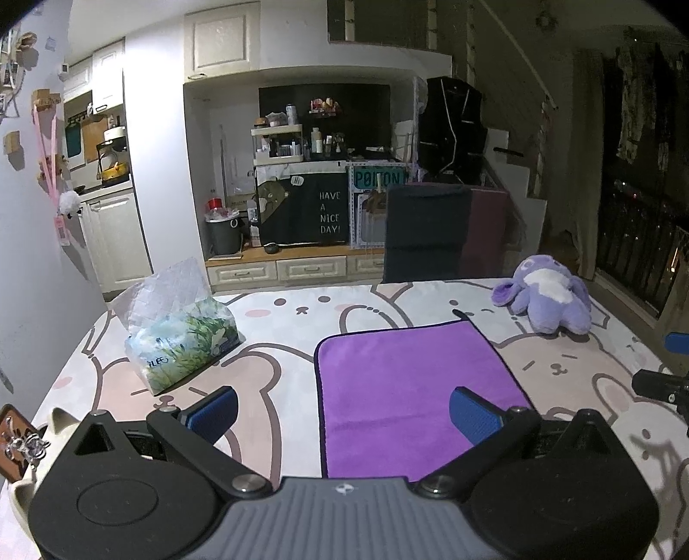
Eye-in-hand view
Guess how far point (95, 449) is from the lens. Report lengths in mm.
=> about 73 millimetres
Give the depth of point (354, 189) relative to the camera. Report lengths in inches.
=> about 78.3 inches
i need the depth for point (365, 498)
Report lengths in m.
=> about 0.056 metres
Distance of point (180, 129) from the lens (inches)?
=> about 62.3 inches
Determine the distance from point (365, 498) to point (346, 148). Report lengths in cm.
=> about 243.8 centimetres
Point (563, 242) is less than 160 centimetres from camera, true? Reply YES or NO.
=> NO
